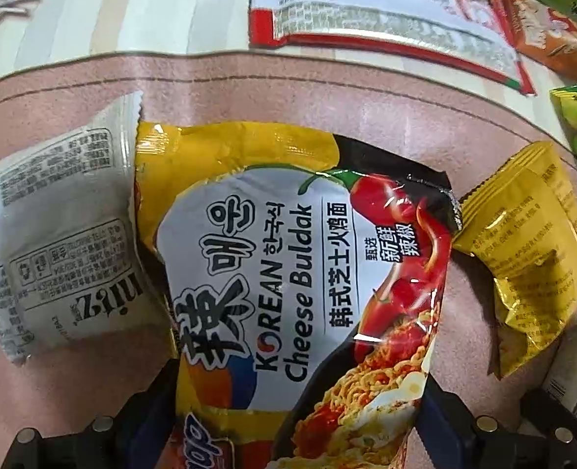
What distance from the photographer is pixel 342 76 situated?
0.140 meters

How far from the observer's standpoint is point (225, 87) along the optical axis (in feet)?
0.430

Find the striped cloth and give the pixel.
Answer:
[118,17]

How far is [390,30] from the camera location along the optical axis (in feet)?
0.468

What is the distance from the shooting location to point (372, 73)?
0.143 m

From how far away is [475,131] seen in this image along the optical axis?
0.497ft

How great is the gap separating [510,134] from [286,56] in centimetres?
14.8

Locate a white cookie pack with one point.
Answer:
(54, 249)

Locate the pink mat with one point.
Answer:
(44, 410)

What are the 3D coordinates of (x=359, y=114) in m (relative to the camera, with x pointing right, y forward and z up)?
(0.034, 0.142, 0.061)

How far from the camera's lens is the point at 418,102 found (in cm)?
14.6

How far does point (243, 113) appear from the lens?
13.2cm

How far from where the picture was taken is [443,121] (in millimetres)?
148

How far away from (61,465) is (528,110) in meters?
0.306

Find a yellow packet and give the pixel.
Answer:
(526, 249)

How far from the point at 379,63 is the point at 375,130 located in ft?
0.140

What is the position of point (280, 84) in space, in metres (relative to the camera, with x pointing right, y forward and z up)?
(-0.004, 0.135, 0.073)

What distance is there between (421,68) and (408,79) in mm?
16
